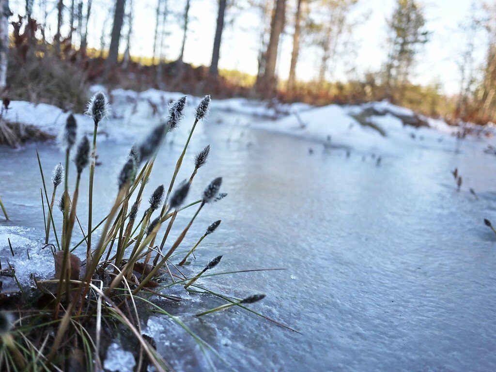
Query: I'm wondering whether the dark seed head near column 151, row 143 is less wide than 0.73 inches.
a) Yes b) No
Result: a)
Query: How long is the dark seed head near column 151, row 143 physically?
a) 1.7 inches b) 0.8 inches c) 0.4 inches d) 3.6 inches
Result: b)
Query: Tell me how long the fluffy seed head near column 82, row 155 is, end to end.
a) 0.3 inches b) 0.7 inches
Result: b)
Query: From the camera, how far is the dark seed head near column 151, row 143?
a) 3.0 inches b) 9.3 inches c) 5.3 inches
Result: b)
Query: Let me know the depth of the fluffy seed head near column 82, row 155.
a) 9.7 inches b) 5.7 inches
Result: a)
